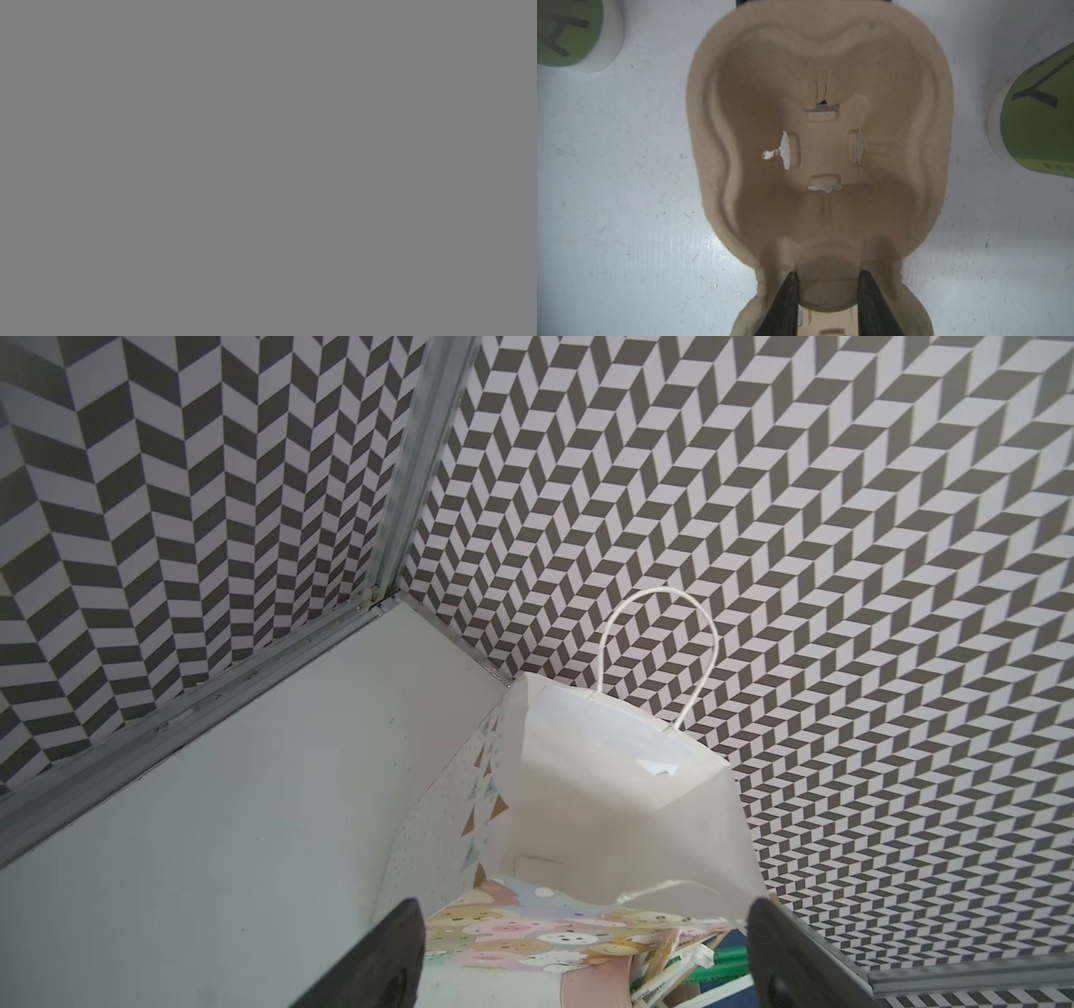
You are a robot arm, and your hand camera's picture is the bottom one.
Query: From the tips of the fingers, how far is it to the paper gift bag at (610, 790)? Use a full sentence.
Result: From the fingertips, the distance to the paper gift bag at (610, 790) comes to 10.8 inches.
